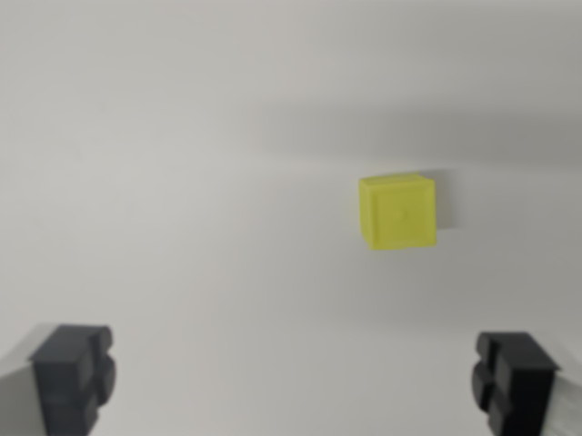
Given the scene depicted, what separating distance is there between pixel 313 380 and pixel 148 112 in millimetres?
302

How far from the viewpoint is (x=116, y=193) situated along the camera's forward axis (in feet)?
1.40

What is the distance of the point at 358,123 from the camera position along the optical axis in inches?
16.29

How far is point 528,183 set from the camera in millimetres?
424

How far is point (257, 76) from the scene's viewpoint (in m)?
0.41

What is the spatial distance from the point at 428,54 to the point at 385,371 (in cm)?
30.3

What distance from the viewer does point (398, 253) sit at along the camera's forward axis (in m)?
0.44

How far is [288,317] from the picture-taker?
1.482ft

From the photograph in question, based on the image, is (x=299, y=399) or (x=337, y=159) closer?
(x=337, y=159)

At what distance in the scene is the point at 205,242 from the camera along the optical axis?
437 mm

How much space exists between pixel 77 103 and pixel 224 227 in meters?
0.17

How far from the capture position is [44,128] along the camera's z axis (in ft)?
1.36

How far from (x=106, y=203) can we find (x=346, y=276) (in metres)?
0.24

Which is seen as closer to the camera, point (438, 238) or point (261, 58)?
point (261, 58)

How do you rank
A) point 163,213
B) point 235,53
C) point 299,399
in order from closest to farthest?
point 235,53 < point 163,213 < point 299,399

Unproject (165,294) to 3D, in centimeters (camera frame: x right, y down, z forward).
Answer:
(-12.9, 7.3, 44.7)

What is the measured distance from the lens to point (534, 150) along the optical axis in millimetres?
418

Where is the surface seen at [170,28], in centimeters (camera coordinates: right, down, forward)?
(-11.0, -16.4, 39.9)

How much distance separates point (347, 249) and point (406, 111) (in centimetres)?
13.7

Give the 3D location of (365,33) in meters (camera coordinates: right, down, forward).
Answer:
(0.058, -0.161, 0.399)

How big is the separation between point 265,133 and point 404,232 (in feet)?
0.50

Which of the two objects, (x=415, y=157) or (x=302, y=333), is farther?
(x=302, y=333)

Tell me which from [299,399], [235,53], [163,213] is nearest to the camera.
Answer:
[235,53]
